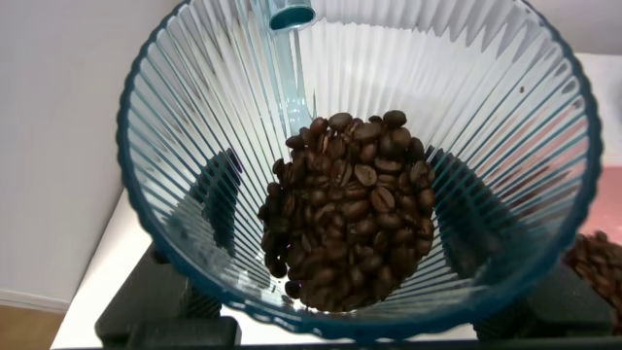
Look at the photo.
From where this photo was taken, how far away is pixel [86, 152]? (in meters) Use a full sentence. From the viewpoint of this photo, pixel [86, 152] is 0.280 m away.
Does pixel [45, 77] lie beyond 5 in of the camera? Yes
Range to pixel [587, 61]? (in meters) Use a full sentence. The range from the camera to pixel [587, 61] is 0.370 m.
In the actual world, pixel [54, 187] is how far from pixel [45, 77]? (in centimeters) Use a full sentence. Taking depth into account, pixel [54, 187] and pixel [45, 77] are 8.6 cm apart.
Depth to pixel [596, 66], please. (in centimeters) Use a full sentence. From the viewpoint of this photo, pixel [596, 66] is 36.4 cm away.
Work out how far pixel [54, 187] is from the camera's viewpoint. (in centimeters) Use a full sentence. Pixel [54, 187] sits 25.1 cm from the camera.
